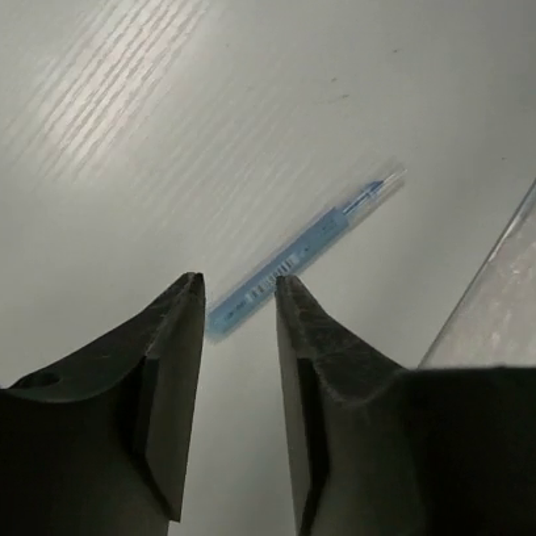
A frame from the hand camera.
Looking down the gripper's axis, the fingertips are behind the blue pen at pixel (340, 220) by 3 inches.
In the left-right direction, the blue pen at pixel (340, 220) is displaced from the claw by 2 inches to the right.
